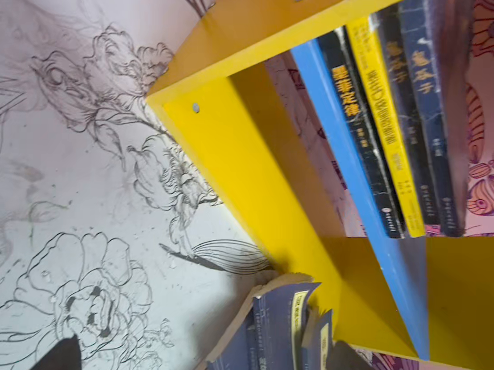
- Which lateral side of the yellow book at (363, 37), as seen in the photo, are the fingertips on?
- Left.
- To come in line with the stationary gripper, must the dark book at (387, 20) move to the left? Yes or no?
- Yes.
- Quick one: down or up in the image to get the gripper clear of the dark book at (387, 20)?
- Down.
